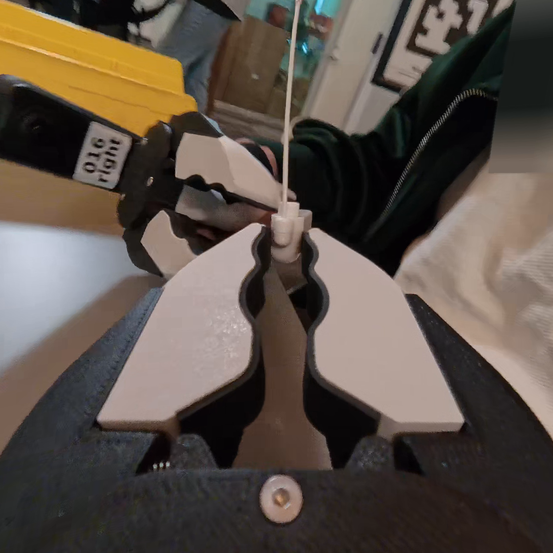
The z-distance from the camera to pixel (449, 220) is 29cm.
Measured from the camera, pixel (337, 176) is 41cm away.
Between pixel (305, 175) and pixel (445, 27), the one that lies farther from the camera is pixel (445, 27).
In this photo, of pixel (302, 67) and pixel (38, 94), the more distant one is pixel (302, 67).
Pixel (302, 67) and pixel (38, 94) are 490cm apart.
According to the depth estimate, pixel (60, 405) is 7cm from the camera.
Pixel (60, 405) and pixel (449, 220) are 30cm apart.
